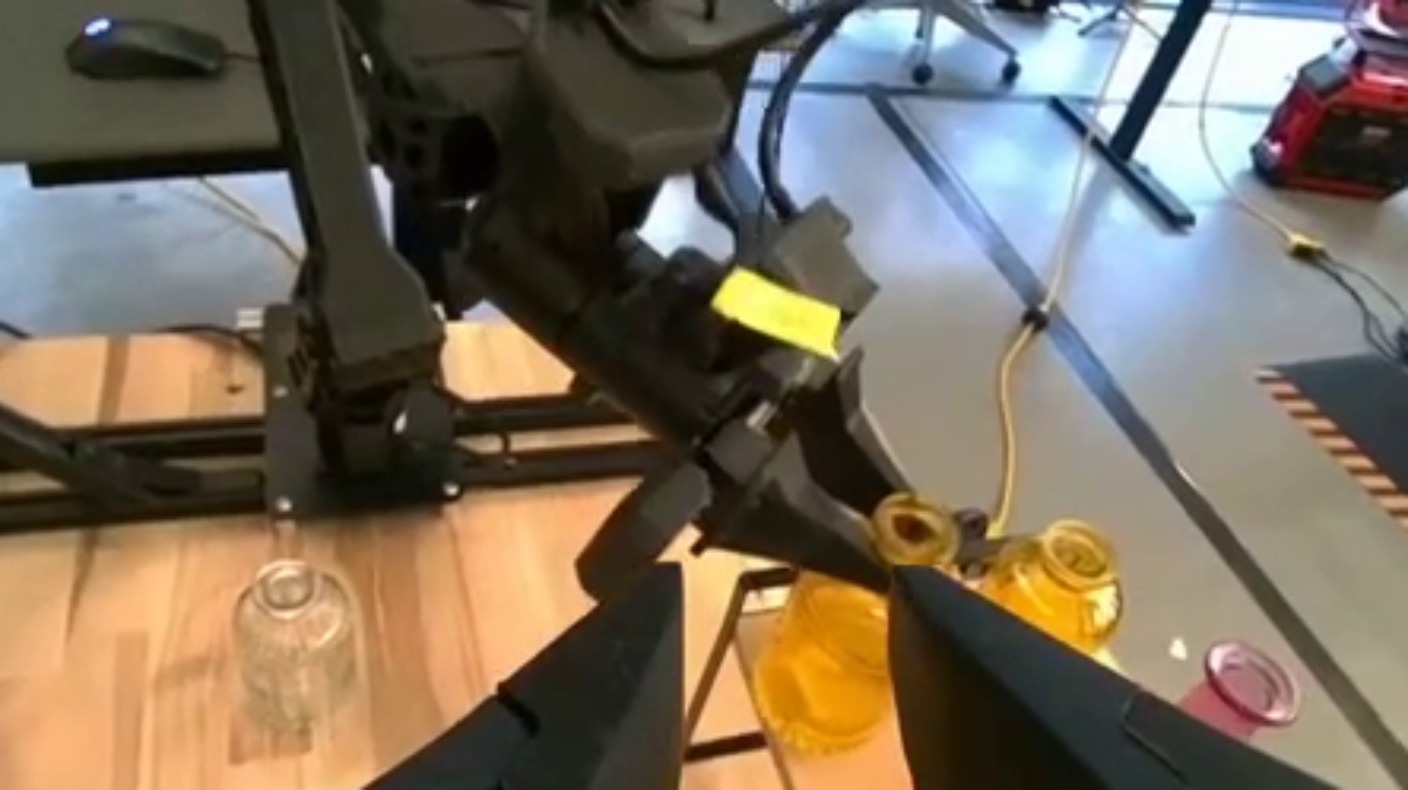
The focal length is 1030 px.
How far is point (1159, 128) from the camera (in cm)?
369.9
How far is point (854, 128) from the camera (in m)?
3.238
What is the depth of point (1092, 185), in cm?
326.3
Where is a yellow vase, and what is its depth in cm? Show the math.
Position in the image: (1051, 582)
Endpoints: (1009, 546), (1122, 610)
Apparent size = sqrt((1122 - 1009)^2 + (610 - 546)^2) = 130 px
Actual size ≈ 5.6 cm
Distance = focal length * actual size / apparent size = 1030 * 5.6 / 130 = 44.4 cm
